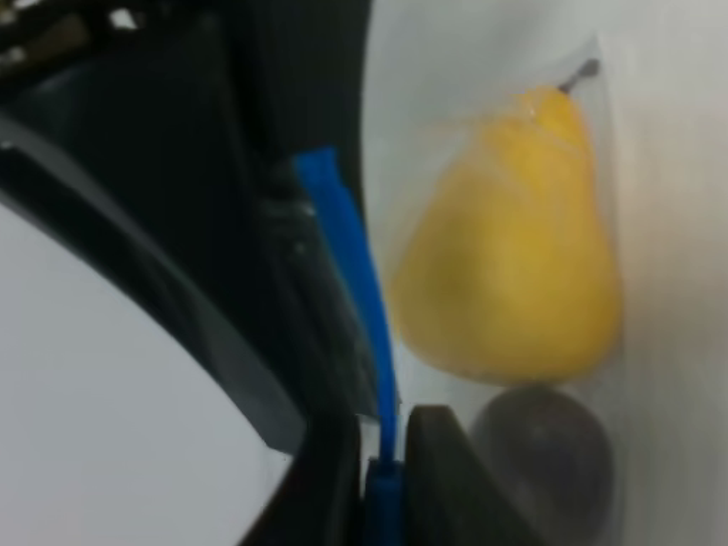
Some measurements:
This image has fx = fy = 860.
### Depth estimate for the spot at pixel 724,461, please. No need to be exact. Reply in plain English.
It's roughly 10in from the lens.

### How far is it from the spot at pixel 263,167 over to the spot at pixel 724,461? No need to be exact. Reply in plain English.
Straight line: 7in.

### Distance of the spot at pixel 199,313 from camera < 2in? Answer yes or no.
No

